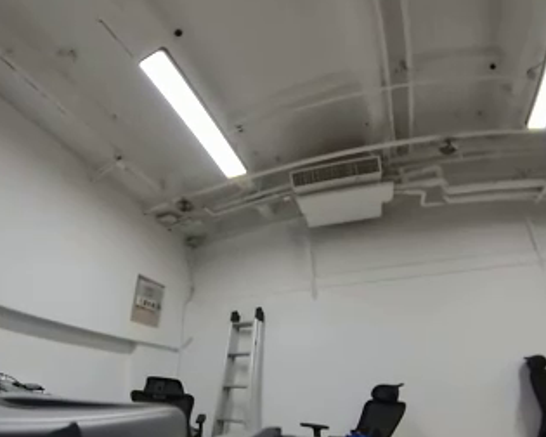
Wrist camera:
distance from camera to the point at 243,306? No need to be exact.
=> 3.2 m.
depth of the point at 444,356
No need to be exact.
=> 2.0 m.
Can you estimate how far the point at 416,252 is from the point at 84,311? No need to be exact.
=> 3.6 m.
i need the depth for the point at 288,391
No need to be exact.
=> 2.4 m.
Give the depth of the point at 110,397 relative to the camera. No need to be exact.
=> 2.0 m.
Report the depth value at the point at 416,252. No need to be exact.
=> 2.8 m.
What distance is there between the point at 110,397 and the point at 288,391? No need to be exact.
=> 1.9 m.
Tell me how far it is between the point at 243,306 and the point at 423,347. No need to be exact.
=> 2.2 m.
